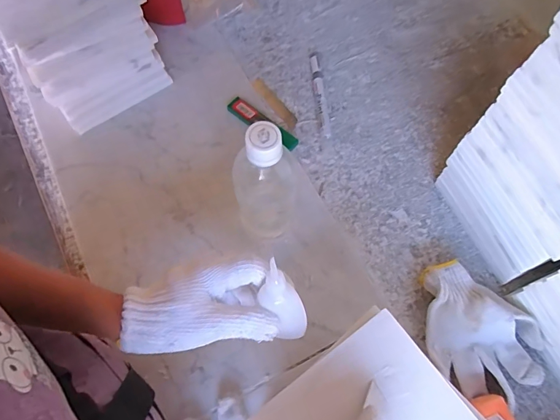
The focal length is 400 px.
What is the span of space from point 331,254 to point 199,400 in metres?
0.23

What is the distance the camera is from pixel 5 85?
0.62m

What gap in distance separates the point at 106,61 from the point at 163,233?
9.29 inches

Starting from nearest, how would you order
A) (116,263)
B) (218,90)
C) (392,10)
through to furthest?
(116,263)
(218,90)
(392,10)

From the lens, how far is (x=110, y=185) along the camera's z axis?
53.2cm

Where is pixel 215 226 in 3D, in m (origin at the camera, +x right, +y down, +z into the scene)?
(-0.083, 0.021, 0.516)

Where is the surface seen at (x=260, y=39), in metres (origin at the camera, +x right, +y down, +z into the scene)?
(-0.031, -0.272, 0.641)

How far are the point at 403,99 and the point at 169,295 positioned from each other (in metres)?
0.45

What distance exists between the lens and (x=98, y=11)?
0.46 meters

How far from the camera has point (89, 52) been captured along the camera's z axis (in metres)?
0.50

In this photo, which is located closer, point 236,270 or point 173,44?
point 236,270

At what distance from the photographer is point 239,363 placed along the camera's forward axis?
0.45 meters

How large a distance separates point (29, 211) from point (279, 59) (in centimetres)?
125.2

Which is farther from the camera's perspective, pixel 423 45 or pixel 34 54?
pixel 423 45

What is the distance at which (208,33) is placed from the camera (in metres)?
0.64

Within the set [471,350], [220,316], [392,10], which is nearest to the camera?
[220,316]

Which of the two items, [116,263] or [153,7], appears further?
[153,7]

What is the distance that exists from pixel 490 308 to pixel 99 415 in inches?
15.77

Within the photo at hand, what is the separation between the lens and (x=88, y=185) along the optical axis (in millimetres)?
534

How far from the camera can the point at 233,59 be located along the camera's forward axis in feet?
2.06

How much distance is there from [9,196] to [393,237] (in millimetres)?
1468

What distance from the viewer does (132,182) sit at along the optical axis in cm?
53.4

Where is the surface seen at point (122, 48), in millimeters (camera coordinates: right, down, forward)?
(-203, -209, 518)
